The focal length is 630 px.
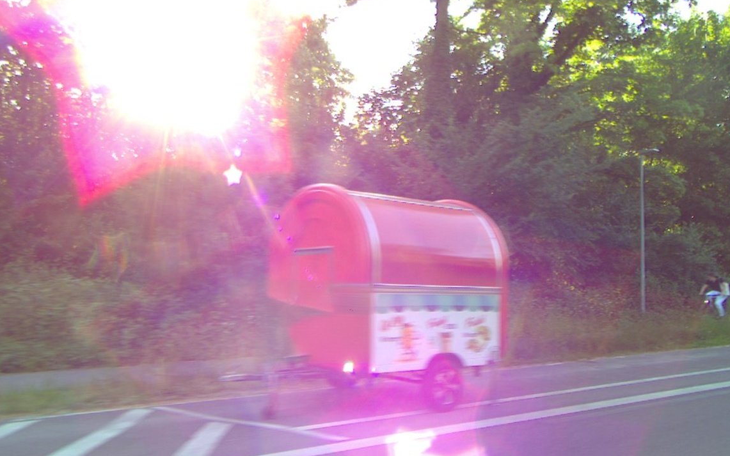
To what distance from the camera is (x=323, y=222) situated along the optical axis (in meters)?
6.94

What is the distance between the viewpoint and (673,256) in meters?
23.9

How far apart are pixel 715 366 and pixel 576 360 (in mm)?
1986

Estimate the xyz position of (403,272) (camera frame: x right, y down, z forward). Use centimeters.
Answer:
(39, 45, 671)

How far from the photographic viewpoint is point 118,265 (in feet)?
79.0

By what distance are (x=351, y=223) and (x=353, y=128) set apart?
12.0m

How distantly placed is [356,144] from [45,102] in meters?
12.1

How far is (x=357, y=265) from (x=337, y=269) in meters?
0.37

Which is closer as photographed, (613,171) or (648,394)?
(648,394)

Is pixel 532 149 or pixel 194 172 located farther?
pixel 532 149

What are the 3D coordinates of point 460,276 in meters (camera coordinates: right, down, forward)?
(1.06, 0.53, 7.26)

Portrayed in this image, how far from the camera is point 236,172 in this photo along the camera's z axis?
13.7 meters

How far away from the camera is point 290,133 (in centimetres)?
1625

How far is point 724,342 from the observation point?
45.7ft

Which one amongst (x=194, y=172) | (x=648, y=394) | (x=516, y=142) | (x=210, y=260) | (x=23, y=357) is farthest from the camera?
(x=516, y=142)

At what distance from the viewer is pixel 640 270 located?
21.3 m

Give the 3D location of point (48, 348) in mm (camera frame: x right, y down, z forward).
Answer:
(-5296, 1936, 10006)

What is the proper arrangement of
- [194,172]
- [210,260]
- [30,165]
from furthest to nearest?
1. [30,165]
2. [194,172]
3. [210,260]

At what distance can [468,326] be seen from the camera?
7.36 meters

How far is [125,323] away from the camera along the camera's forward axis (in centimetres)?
1134

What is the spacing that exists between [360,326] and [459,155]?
442 inches

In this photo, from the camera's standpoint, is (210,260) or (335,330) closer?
(335,330)

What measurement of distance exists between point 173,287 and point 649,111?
15639 mm
